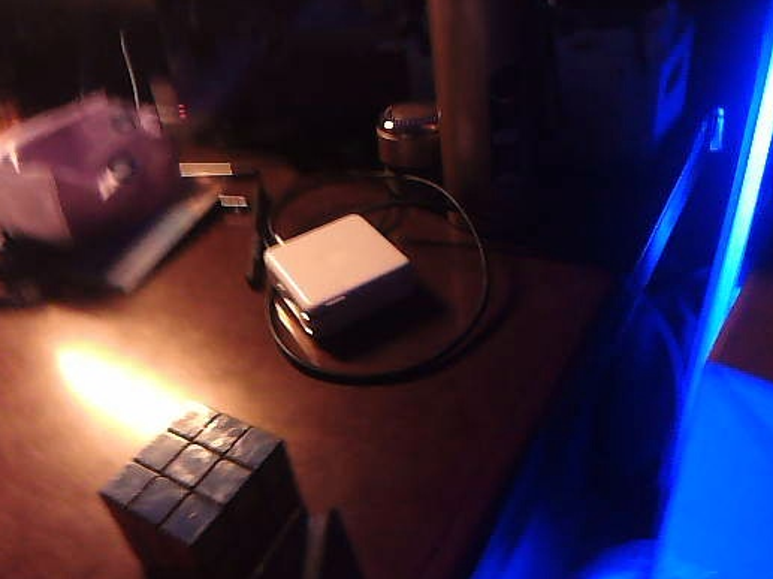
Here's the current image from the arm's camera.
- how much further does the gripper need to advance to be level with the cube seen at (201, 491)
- Approx. 0.126 m.
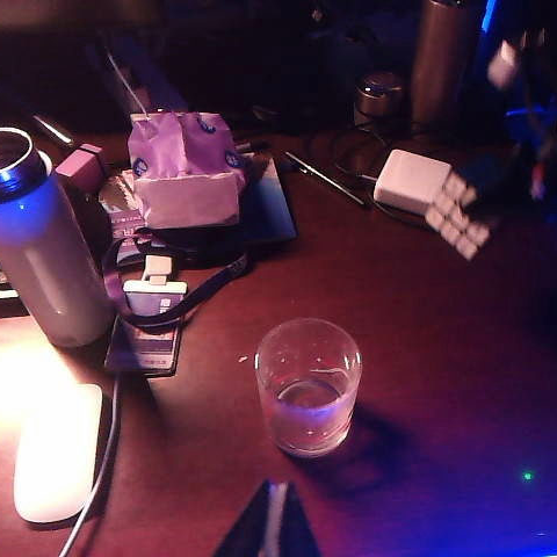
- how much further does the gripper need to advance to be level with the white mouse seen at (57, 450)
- Approx. 0.232 m.
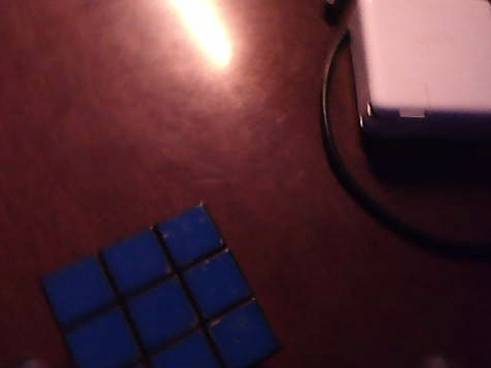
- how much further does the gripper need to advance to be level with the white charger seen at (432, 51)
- Approx. 0.186 m.
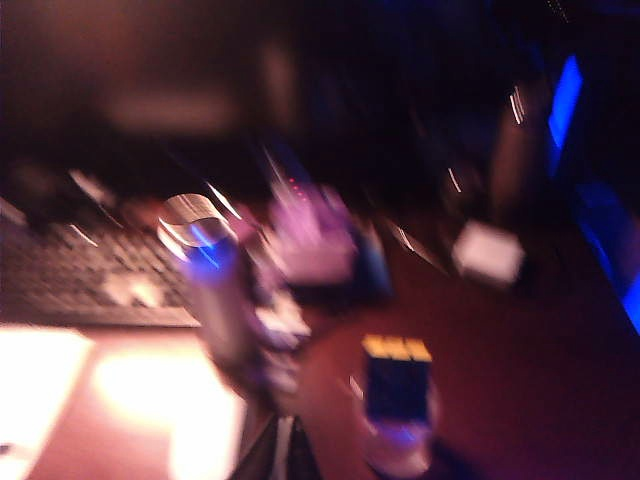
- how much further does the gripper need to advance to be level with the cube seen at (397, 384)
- Approx. 0.225 m.
